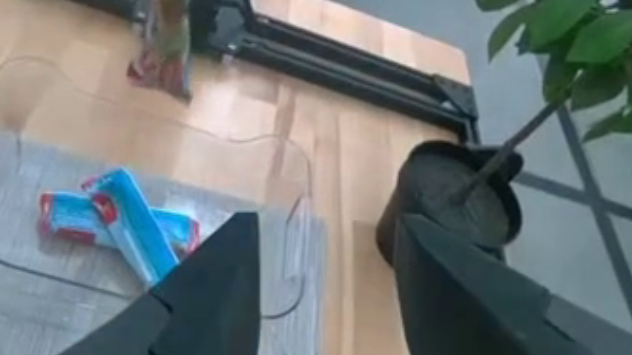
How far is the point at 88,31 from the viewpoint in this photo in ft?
2.094

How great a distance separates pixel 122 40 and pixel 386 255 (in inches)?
14.31

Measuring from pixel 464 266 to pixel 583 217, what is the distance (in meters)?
2.219

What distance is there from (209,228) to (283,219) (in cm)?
7.8

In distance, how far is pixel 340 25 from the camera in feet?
2.699

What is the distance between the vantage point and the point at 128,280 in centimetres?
48.0

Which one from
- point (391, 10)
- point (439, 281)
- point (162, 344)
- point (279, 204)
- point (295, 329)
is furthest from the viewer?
point (391, 10)

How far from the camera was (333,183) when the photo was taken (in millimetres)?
645

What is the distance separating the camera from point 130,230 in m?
0.469

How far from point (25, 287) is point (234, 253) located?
0.418m

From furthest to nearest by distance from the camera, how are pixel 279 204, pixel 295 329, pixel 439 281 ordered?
1. pixel 279 204
2. pixel 295 329
3. pixel 439 281

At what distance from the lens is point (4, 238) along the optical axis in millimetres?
460

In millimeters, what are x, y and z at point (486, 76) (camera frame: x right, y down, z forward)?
(659, -394, 2410)

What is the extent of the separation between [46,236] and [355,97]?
409 mm

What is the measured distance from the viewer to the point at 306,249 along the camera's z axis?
578 millimetres

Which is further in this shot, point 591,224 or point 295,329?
point 591,224

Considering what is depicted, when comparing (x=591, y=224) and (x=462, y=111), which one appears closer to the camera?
(x=462, y=111)

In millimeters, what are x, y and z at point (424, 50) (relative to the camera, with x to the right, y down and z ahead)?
(151, -180, 865)

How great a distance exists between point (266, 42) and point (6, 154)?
1.101 feet

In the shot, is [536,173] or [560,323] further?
[536,173]

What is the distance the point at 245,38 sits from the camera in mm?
715

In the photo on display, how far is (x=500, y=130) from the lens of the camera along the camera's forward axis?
2216mm

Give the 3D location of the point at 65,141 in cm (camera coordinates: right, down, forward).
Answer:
(-23.0, -3.3, 54.0)
